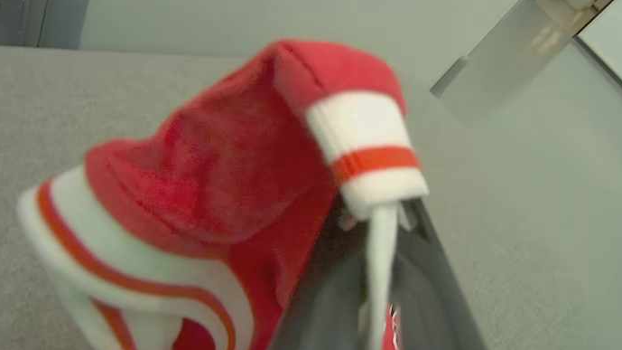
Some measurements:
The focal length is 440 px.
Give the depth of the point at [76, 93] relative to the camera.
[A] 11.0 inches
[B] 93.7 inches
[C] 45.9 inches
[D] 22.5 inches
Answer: A
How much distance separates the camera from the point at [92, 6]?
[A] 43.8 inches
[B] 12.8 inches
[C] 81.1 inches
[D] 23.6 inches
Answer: D
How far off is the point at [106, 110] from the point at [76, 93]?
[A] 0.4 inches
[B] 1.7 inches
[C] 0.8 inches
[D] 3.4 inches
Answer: C
